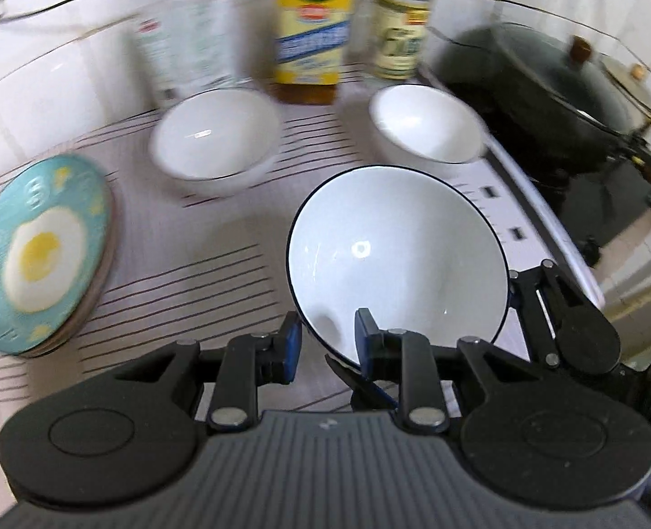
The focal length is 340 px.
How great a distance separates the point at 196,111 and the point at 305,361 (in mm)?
262

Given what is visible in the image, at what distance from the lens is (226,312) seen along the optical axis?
0.266 metres

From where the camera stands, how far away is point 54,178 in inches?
10.20

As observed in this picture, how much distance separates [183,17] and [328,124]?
208 millimetres

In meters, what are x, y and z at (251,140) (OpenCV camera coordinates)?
(-0.075, -0.124, 0.322)

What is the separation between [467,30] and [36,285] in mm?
666

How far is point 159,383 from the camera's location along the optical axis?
0.229ft

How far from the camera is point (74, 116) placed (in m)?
0.299

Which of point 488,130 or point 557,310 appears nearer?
point 557,310

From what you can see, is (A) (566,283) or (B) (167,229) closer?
(A) (566,283)

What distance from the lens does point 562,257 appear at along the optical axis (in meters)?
0.328

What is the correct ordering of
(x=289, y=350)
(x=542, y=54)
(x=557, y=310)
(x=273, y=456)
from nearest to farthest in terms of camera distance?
(x=273, y=456), (x=289, y=350), (x=557, y=310), (x=542, y=54)

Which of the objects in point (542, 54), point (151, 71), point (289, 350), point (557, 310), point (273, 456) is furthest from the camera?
point (542, 54)

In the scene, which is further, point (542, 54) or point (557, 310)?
point (542, 54)

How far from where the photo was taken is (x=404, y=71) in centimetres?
34.9

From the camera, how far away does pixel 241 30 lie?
0.307m

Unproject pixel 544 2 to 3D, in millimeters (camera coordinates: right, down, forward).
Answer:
(406, -471, 377)

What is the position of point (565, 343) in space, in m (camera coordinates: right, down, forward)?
(0.140, 0.048, 0.158)

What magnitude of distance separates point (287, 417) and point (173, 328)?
22.6cm

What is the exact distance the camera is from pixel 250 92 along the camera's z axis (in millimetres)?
306

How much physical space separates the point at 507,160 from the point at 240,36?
0.367 m

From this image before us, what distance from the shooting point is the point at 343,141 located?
0.363 meters

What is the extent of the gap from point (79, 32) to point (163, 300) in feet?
0.975
